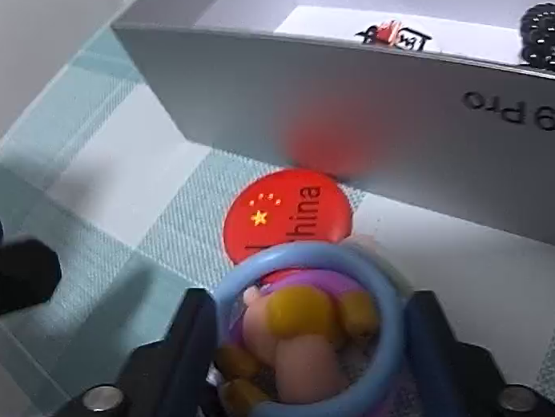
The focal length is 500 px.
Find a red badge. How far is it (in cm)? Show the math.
Location: (287, 219)
Endpoints: (223, 225), (347, 197)
Span in the image = sqrt((347 - 223)^2 + (225 - 197)^2) = 127 px
Actual span: about 4.2 cm
Distance = focal length * actual span / span in the image = 500 * 4.2 / 127 = 16.5 cm
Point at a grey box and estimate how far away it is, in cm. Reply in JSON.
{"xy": [460, 131], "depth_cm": 11.3}
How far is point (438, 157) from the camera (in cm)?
12.6
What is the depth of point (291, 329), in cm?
11.4
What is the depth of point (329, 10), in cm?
22.9
